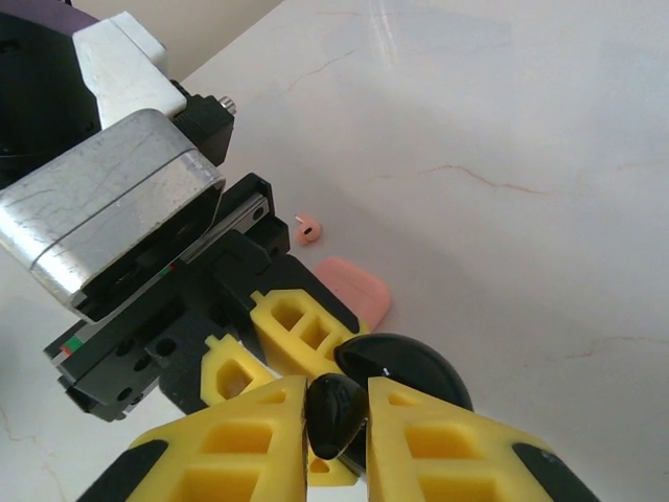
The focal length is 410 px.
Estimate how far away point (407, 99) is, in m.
0.367
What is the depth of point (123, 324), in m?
0.116
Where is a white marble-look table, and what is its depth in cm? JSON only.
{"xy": [502, 124], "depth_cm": 31.2}
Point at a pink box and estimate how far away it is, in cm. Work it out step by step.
Pixel: (358, 289)
Opposite edges: (329, 259), (385, 315)
Apparent size = √((385 − 329)² + (315 − 259)²) = 79 px
Physical size ≈ 5.3 cm
Distance from the camera = focal length × physical size / apparent size = 410 × 5.3 / 79 = 27.5 cm
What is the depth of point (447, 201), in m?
0.292
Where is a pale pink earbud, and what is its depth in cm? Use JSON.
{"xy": [308, 227], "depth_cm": 31.0}
